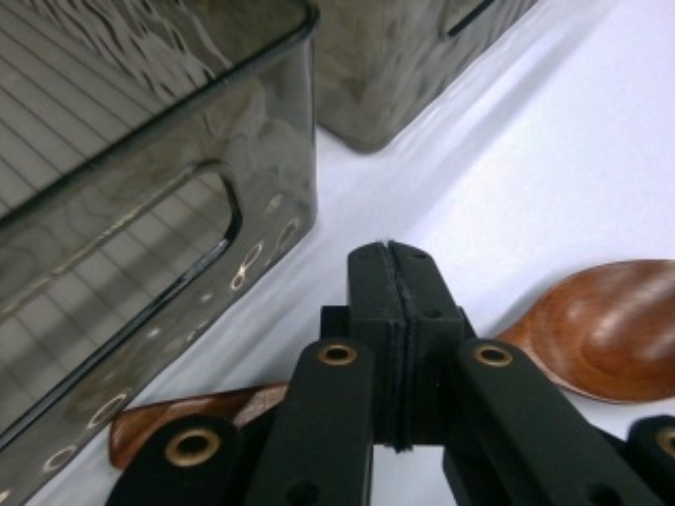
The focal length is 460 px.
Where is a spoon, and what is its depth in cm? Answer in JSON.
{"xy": [635, 332], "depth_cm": 13.2}
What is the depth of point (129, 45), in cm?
17.6
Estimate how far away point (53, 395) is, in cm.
10.2
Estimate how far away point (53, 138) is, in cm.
18.0
